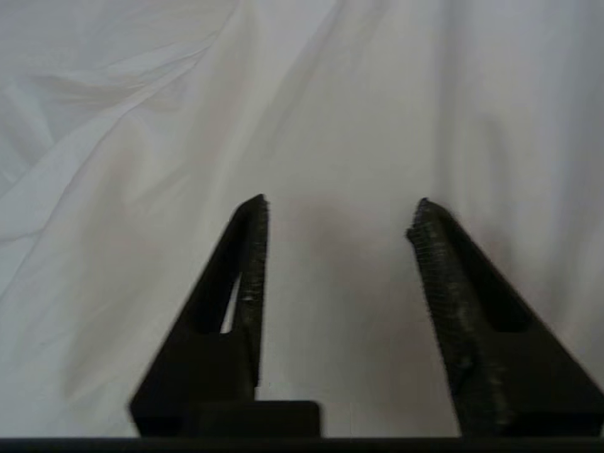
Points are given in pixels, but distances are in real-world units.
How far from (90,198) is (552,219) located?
20.9 centimetres

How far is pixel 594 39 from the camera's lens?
0.141 meters

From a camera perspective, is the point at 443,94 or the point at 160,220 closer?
the point at 443,94

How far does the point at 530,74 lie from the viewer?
147 millimetres

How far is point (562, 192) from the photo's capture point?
0.142 m

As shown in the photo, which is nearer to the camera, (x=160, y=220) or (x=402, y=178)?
(x=402, y=178)

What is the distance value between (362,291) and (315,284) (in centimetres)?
1.9

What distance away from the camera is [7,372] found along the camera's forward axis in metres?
0.192

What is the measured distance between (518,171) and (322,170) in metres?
0.076

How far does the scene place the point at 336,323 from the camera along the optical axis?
160 millimetres

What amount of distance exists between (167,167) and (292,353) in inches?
4.35

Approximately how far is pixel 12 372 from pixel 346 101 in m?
0.198

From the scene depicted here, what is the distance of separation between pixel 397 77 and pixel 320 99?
0.036 m

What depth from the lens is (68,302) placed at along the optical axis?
187 millimetres

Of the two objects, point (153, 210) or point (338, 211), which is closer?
point (338, 211)

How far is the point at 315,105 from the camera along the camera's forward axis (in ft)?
0.604

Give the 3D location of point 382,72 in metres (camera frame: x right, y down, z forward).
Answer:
(0.034, -0.064, 0.169)

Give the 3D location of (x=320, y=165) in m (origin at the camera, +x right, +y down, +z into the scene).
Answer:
(0.008, -0.026, 0.175)

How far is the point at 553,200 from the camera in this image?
0.142 m

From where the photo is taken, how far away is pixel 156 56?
26.0 cm

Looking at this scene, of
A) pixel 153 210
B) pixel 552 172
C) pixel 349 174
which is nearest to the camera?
pixel 552 172

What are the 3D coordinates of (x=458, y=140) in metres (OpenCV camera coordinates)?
(0.060, -0.033, 0.152)

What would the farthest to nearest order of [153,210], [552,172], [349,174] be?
[153,210] → [349,174] → [552,172]
